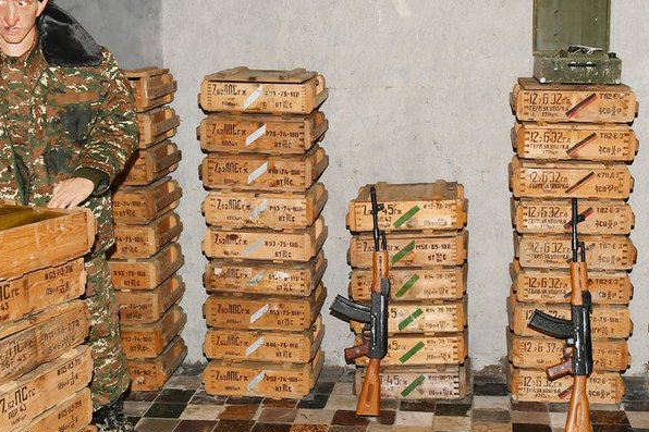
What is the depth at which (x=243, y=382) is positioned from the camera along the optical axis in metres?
6.34

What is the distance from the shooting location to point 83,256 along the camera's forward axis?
4.84m

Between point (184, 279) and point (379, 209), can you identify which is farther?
point (184, 279)

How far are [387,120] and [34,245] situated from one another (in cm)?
309

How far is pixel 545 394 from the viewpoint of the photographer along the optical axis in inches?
240

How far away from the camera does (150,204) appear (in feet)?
20.9

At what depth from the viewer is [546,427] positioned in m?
5.76

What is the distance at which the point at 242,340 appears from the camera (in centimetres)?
634

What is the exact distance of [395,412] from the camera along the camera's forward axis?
6.04 metres

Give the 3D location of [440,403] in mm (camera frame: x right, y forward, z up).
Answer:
(796, 6196, -1283)

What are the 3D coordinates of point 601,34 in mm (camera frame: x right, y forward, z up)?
(1908, 6209, 1251)

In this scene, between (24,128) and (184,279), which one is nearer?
(24,128)

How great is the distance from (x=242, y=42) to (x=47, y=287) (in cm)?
285

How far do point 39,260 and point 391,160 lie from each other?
3.06m

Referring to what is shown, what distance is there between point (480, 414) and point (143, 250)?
2.57 m

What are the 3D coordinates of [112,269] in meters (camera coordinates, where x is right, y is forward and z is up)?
(-1.49, 6.48, -0.38)

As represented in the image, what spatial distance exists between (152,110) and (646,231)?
3646mm

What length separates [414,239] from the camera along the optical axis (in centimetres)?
610

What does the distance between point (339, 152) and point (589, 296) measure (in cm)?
220

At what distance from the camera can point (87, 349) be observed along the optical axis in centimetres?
489

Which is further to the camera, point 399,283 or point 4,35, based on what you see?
point 399,283
